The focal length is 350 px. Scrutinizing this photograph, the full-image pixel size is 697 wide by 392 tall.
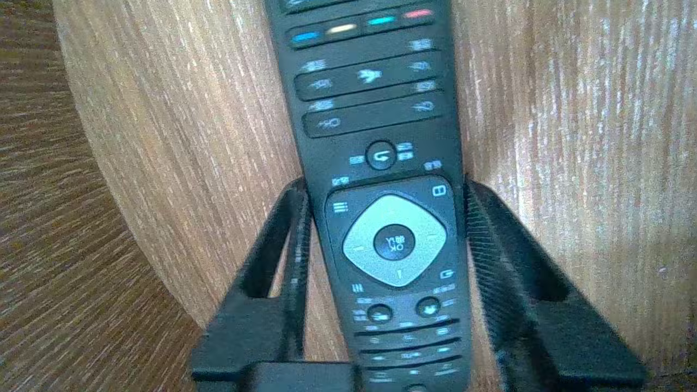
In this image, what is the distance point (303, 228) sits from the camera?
97 millimetres

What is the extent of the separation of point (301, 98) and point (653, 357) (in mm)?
174

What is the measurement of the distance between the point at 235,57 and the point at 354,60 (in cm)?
4.3

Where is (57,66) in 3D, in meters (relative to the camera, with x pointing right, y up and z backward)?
(-0.094, 0.043, -0.115)

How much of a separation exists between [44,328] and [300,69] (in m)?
0.11

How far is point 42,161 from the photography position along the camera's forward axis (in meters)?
0.11

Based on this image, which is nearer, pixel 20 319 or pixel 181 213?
pixel 20 319

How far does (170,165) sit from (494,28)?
0.12 m

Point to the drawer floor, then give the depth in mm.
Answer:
[544, 109], 109 mm

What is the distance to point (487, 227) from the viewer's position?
92 millimetres

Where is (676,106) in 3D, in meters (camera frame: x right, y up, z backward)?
(0.101, 0.028, -0.106)

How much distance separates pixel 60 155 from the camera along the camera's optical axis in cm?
11.6

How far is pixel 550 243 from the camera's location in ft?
0.42

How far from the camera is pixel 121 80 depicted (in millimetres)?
118

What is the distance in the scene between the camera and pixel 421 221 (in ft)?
0.34

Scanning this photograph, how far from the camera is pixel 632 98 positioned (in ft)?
0.35

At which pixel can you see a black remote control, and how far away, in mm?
[381, 109], 96 mm

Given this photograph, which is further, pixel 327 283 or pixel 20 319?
pixel 327 283
